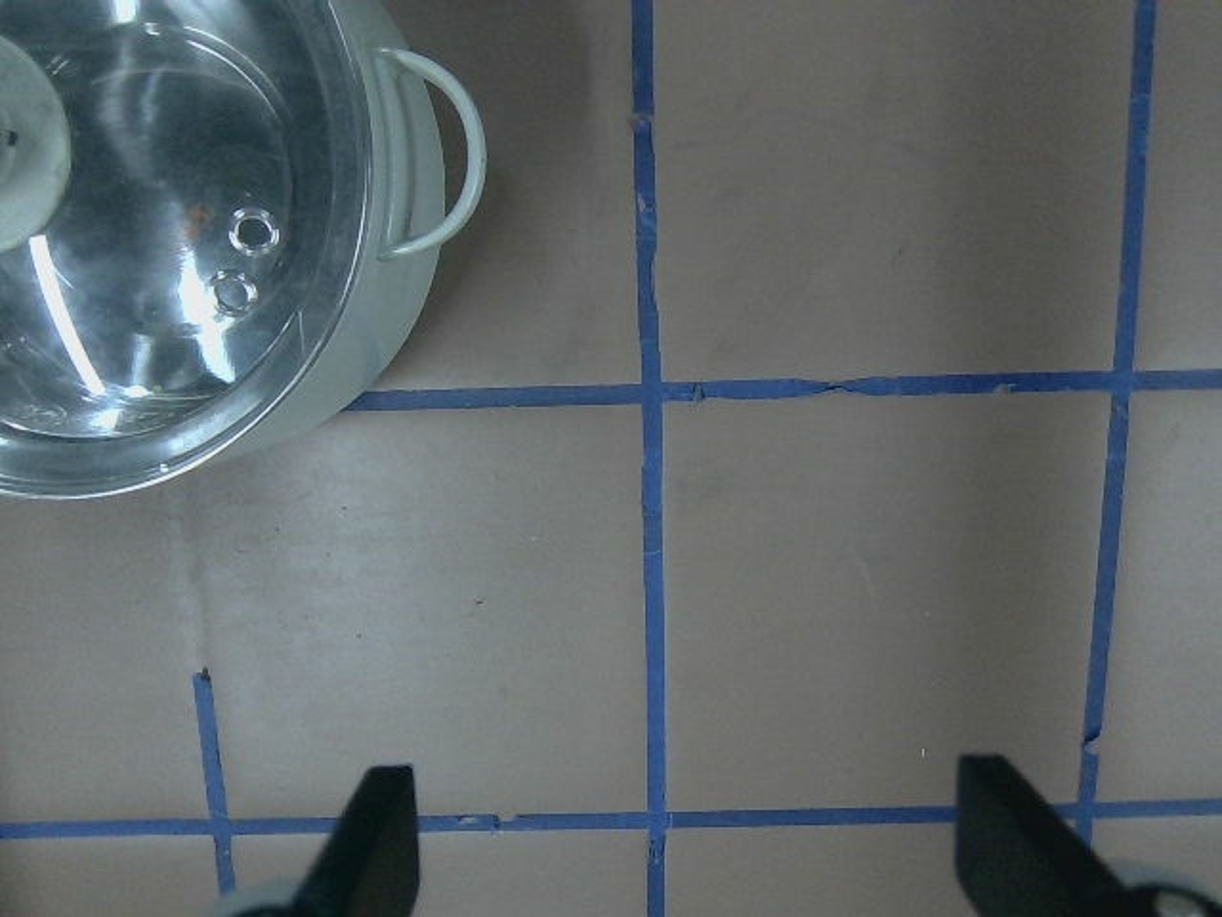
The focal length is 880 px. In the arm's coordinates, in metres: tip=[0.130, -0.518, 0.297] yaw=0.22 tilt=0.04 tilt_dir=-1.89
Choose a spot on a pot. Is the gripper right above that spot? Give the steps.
Pot: pixel (411, 287)
Spot straight below the gripper: (652, 496)
Error right in the picture ≈ -0.102 m
Error up in the picture ≈ 0.104 m
Picture right, in the arm's axes = (cos(yaw), sin(yaw)) = (cos(0.22), sin(0.22)) = (0.976, 0.218)
Picture up, in the arm's axes = (-sin(yaw), cos(yaw)) = (-0.218, 0.976)
Move = error right × picture right + error up × picture up = -0.102 × (0.976, 0.218) + 0.104 × (-0.218, 0.976) = (-0.122, 0.079) m
Target = tip + move = (0.130, -0.518) + (-0.122, 0.079) = (0.008, -0.439) m
Length of the move = √((-0.122)² + 0.079²) = 0.145 m
Lined up (within 0.02 m)? 0.145 ≥ 0.02, so no
